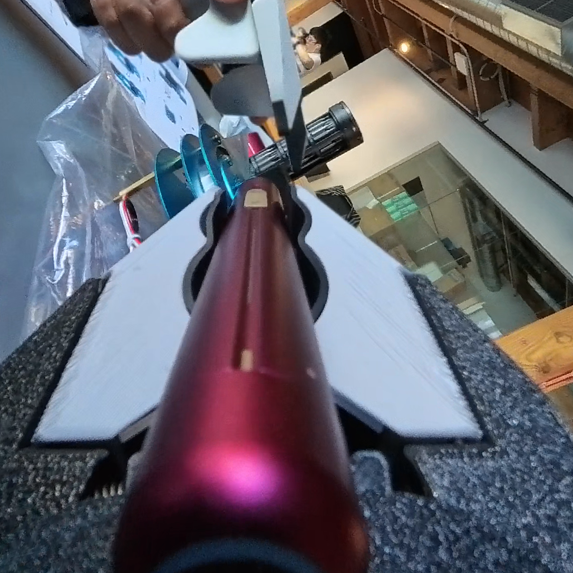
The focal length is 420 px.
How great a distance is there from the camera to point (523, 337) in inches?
100.55

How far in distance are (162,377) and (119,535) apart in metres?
0.031

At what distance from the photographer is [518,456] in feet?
0.216

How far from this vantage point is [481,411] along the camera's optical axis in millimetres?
71

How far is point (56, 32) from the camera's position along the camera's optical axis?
10.75 inches

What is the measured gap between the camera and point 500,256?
4660 mm

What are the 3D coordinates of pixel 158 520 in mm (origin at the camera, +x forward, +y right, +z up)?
(40, -12, -20)

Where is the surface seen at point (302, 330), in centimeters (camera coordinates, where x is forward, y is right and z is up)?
(6.8, 0.2, -0.6)

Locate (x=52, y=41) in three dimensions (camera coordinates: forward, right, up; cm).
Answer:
(26.3, -16.1, 16.9)

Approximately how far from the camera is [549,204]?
453.2 cm

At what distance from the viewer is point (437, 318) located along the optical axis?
86 millimetres

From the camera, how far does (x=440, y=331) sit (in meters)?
0.083

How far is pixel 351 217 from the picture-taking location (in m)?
4.205
